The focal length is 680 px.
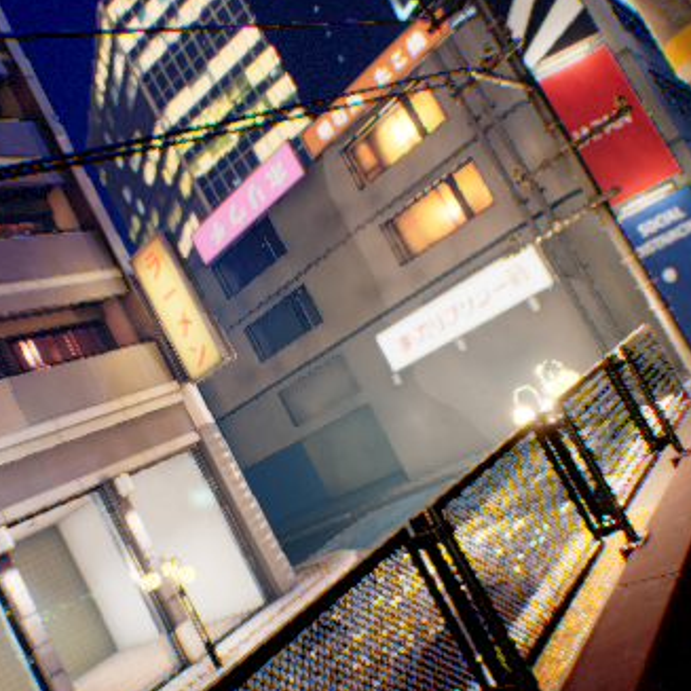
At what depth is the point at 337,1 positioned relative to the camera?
54.0m

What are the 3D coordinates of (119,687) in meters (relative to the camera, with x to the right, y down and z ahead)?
(-5.21, 7.89, 14.30)

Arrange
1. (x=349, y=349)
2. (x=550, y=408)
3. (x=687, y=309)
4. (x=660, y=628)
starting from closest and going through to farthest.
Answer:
(x=660, y=628), (x=550, y=408), (x=687, y=309), (x=349, y=349)

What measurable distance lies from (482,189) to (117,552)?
52.0 feet

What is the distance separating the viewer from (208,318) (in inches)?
599

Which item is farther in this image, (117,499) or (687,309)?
(687,309)

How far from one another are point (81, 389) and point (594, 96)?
1677cm

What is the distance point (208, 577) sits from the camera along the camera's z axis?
54.9 feet

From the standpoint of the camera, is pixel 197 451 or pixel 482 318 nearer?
pixel 197 451

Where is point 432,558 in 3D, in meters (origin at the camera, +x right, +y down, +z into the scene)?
(0.49, 1.28, 4.01)

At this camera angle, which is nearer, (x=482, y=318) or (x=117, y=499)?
(x=117, y=499)

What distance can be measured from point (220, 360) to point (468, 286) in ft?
33.3

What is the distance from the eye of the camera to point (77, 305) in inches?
640

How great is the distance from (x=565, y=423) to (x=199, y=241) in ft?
79.3

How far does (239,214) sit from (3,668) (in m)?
17.9

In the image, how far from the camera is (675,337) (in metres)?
10.6

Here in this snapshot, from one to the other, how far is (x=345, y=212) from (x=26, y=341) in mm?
12189

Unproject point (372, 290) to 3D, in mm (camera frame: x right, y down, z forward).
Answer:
(796, -1813, 24532)

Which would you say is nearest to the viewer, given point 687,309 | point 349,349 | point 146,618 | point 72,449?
point 72,449

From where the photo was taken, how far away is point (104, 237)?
1640 cm

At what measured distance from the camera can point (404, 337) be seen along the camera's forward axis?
24.0m

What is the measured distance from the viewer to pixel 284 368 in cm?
2727

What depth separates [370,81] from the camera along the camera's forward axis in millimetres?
23054
